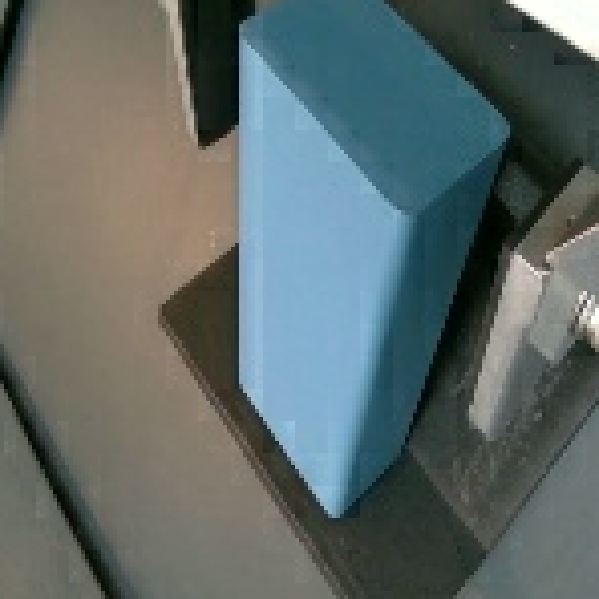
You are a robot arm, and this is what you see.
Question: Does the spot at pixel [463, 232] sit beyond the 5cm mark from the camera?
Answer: Yes

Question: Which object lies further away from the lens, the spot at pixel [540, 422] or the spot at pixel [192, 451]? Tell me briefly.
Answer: The spot at pixel [192, 451], by depth.

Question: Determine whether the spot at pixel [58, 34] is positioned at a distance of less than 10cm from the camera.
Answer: No

